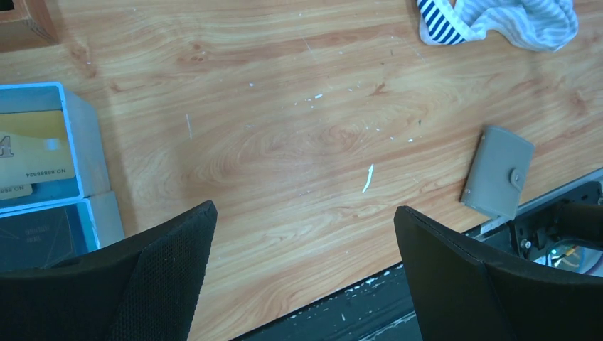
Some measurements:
direction to move the card holder at pixel (505, 152) to reach the tan credit card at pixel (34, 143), left or right: left
Pushing the card holder at pixel (505, 152) to the tan credit card moves it, in depth from the camera, closer
